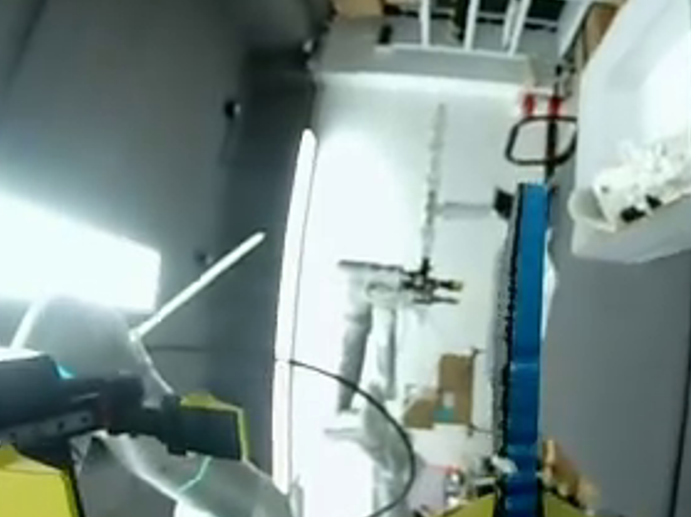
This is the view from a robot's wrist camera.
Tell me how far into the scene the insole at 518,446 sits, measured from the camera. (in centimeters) 9.2 cm or so.
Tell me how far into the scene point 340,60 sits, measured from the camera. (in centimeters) 511.9 cm or so.
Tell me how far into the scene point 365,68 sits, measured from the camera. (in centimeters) 504.9 cm or so.
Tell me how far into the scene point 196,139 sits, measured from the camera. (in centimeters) 443.6 cm or so.
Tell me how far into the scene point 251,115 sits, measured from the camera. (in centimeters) 520.5 cm or so.
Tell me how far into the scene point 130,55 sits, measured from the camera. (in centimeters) 330.8 cm or so.
